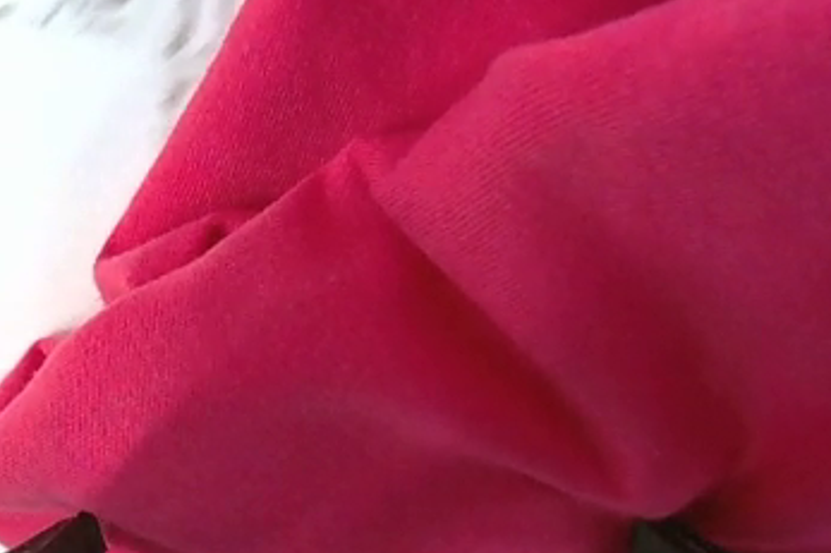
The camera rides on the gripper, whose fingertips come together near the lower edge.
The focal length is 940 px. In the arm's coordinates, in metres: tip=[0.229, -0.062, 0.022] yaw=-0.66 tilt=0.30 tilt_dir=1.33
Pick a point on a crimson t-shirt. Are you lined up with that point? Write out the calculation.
Crimson t-shirt: pixel (568, 321)
Spot straight below the gripper: (361, 549)
Gap right in the picture ≈ 0.027 m
Gap up in the picture ≈ 0.046 m
Picture right, in the arm's axes = (cos(yaw), sin(yaw)) = (cos(-0.66), sin(-0.66)) = (0.790, -0.613)
Picture up, in the arm's axes = (-sin(yaw), cos(yaw)) = (0.613, 0.790)
Move = gap right × picture right + gap up × picture up = 0.027 × (0.790, -0.613) + 0.046 × (0.613, 0.790) = (0.050, 0.020) m
New position = tip + move = (0.229, -0.062) + (0.050, 0.020) = (0.279, -0.042) m
Distance to move = √(0.050² + 0.020²) = 0.054 m
Lined up (within 0.02 m)? 0.054 ≥ 0.02, so no
